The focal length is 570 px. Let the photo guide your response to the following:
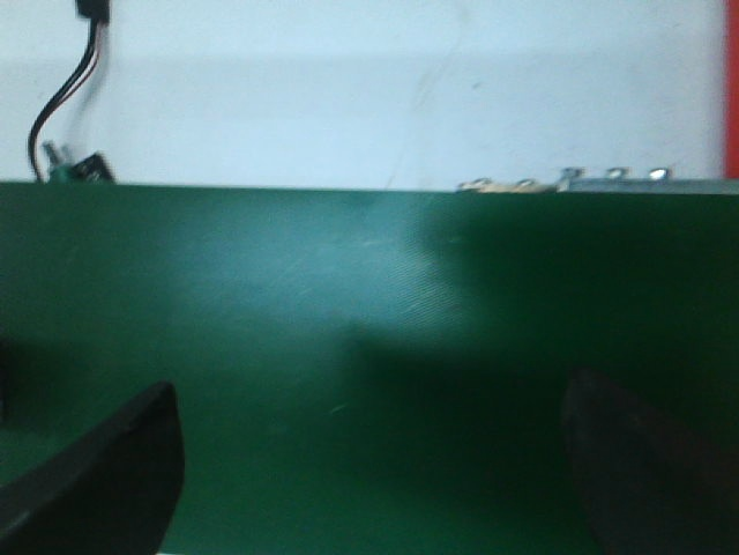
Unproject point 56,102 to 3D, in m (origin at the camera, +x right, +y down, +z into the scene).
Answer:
(-0.155, -0.080, 0.286)

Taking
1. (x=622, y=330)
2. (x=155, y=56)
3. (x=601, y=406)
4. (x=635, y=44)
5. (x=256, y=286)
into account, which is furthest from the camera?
(x=155, y=56)

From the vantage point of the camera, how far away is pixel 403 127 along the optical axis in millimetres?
271

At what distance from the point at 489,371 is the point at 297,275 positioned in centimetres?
7.6

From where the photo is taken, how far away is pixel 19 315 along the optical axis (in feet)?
0.75

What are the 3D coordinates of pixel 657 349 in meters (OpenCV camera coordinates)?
(0.095, 0.028, 0.187)

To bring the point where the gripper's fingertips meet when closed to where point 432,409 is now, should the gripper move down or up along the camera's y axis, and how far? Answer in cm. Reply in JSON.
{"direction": "down", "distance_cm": 1.9}

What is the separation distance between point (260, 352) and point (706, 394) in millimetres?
151

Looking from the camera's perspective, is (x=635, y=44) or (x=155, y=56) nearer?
(x=635, y=44)

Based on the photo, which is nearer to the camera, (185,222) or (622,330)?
(622,330)

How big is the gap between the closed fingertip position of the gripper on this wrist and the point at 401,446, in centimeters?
9.2

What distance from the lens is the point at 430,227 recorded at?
19.8cm

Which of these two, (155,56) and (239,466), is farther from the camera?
(155,56)

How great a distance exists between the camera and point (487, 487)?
0.20 m

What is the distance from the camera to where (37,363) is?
0.23m

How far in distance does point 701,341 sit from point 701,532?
0.13 m

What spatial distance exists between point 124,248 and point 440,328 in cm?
12.4

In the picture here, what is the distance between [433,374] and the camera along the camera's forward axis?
7.85 inches

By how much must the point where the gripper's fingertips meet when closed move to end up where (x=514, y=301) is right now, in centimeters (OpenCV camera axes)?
(4.7, -1.9, 7.7)

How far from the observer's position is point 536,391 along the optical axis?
0.635ft

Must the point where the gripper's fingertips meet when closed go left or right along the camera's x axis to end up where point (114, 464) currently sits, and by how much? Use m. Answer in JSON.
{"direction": "left", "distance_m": 0.041}

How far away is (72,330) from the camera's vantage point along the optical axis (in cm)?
22.4

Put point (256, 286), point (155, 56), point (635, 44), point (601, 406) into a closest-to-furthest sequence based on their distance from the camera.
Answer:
point (601, 406), point (256, 286), point (635, 44), point (155, 56)

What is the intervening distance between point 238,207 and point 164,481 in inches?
4.84

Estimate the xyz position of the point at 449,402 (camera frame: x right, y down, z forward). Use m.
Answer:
(0.029, 0.048, 0.199)

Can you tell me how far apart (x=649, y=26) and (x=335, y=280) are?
0.18 m

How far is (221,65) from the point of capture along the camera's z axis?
287 mm
